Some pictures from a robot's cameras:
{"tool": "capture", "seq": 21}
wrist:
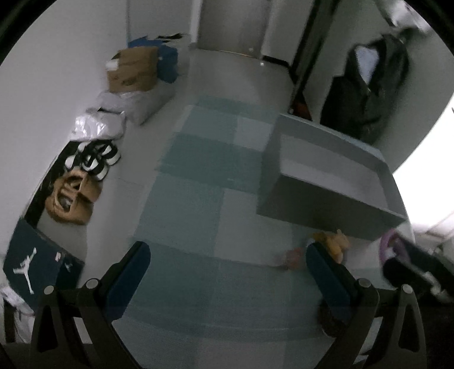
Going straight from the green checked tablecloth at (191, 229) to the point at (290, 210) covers 0.090 m.
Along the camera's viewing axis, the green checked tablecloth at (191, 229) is 0.156 m out.
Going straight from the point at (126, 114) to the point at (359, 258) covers 1.057 m.
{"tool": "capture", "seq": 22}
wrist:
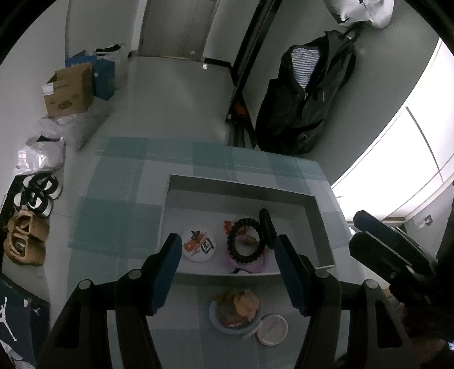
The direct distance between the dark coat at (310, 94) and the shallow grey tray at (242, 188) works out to 0.381 m.
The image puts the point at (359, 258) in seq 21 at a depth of 0.160 m.
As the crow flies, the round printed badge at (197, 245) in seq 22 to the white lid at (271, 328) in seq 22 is 0.129 m.
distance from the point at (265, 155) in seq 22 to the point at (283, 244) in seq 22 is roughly 0.263 m
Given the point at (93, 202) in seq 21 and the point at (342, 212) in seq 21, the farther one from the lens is the point at (93, 202) in seq 21.
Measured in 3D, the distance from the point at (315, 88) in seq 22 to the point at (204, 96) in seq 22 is 1.085 m.
